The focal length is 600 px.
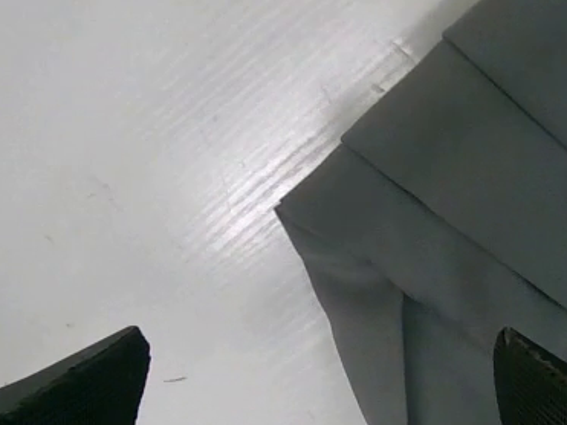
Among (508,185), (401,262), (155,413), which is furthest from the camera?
(155,413)

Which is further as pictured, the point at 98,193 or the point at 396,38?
the point at 98,193

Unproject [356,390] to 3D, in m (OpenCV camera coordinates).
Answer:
(0.030, 0.074, 0.242)

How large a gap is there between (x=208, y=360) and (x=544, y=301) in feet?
0.505

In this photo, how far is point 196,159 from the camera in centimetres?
26.2

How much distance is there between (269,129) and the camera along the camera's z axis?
0.251 m

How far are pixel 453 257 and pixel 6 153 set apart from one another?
20.3 cm

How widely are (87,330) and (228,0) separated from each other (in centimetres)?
16.5

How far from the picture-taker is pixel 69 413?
4.22 inches

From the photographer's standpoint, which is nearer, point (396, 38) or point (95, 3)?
point (396, 38)

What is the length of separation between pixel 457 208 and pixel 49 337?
21.0 centimetres

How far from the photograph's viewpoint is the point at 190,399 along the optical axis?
0.289m

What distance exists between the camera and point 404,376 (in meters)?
0.231

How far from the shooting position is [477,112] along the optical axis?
198mm

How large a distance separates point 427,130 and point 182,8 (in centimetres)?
11.2

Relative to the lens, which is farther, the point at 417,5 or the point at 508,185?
the point at 417,5

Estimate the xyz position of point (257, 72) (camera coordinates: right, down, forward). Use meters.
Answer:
(-0.010, -0.055, 0.247)

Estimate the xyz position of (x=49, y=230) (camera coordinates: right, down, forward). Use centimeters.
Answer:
(-10.7, 0.9, 28.7)

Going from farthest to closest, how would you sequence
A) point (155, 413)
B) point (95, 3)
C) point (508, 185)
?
point (155, 413) > point (95, 3) > point (508, 185)

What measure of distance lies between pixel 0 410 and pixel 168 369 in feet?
0.654

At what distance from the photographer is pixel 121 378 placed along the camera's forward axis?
131 mm

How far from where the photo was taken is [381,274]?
0.757ft

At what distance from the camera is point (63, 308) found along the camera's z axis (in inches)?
11.63
